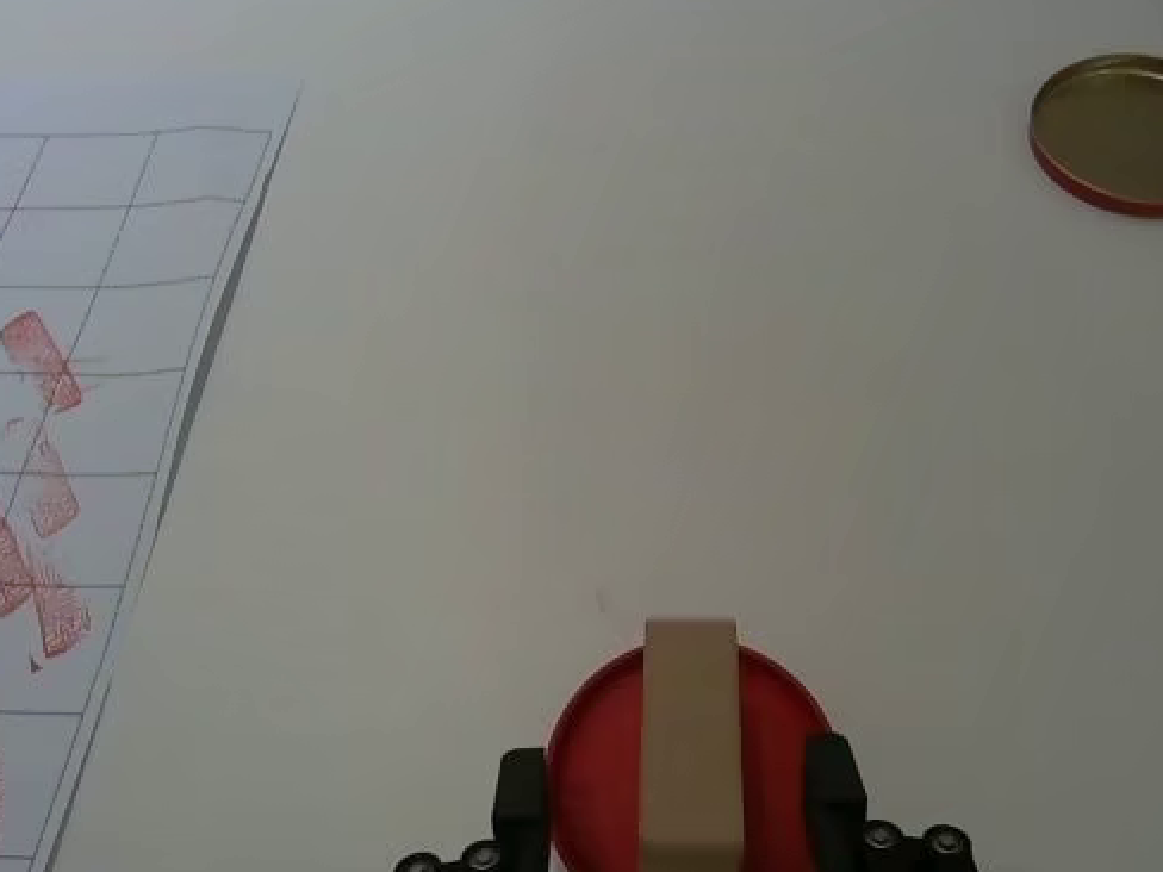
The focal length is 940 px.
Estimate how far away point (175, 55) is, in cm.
30.5
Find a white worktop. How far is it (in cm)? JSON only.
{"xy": [606, 368], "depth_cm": 24.8}
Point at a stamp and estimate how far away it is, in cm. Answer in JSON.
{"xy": [689, 758], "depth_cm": 16.4}
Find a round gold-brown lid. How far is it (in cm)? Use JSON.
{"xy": [1145, 134], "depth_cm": 26.6}
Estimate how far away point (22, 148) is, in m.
0.29
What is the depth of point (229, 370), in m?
0.26
